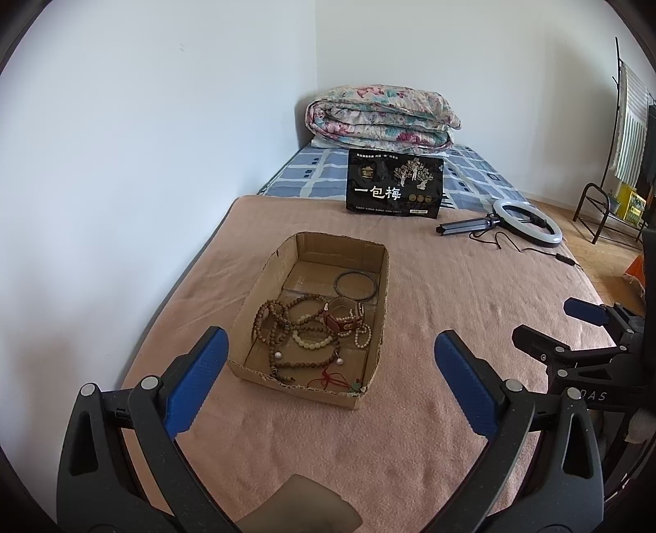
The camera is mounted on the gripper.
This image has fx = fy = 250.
Q: Would you say the black pouch at (396, 186) lies more than 0.32 m from where the camera is?
A: Yes.
Q: Say the depth of the pink blanket at (451, 287). Answer in a sentence.
A: The pink blanket at (451, 287) is at a depth of 0.409 m.
Q: I need to know which is nearer the camera, the spot at pixel (272, 222) or the red-brown cuff at (342, 318). Answer in a sentence.
A: Looking at the spot at pixel (272, 222) and the red-brown cuff at (342, 318), what sits nearer the lens is the red-brown cuff at (342, 318).
Q: What's the depth of the spot at pixel (290, 207) in this frame? Answer in a sentence.
A: The spot at pixel (290, 207) lies at roughly 0.625 m from the camera.
Q: Relative to the camera, is the spot at pixel (176, 146) farther off than the spot at pixel (125, 372)?
A: Yes.
Q: the depth at the spot at pixel (493, 148)? Answer in a sentence.
A: The spot at pixel (493, 148) lies at roughly 1.379 m from the camera.
